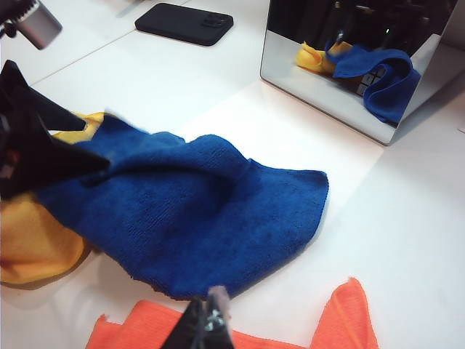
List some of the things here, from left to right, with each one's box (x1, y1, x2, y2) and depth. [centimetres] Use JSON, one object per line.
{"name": "yellow cloth", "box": [0, 113, 104, 285], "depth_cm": 29.7}
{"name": "orange-red cloth", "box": [86, 278, 378, 349], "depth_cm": 23.6}
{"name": "black smartphone", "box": [134, 3, 233, 46], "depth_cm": 54.2}
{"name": "yellow cloth", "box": [296, 41, 352, 76], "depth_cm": 39.7}

